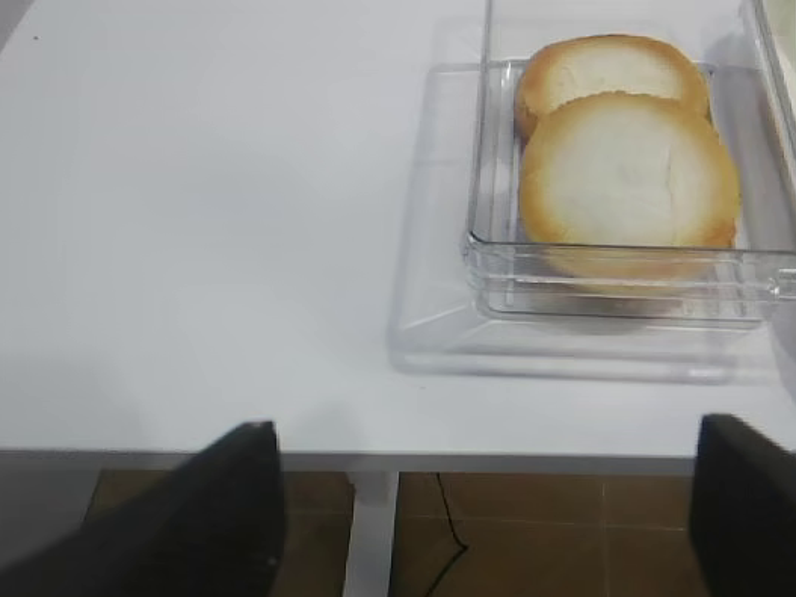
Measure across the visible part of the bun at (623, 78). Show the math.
Physical size ≈ 9.3 cm
Edge pixels: (517, 93), (696, 69)
Size in the image = √((696 - 517)² + (93 - 69)²) = 181 px
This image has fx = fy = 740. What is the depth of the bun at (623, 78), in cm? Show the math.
Distance = focal length × physical size / size in the image = 740 × 9.3 / 181 = 38.0 cm
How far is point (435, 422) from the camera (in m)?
0.29
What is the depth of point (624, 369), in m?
0.30
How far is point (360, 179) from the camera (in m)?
0.37
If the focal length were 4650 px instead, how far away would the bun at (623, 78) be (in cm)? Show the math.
Distance = focal length × physical size / size in the image = 4650 × 9.3 / 181 = 238.9 cm
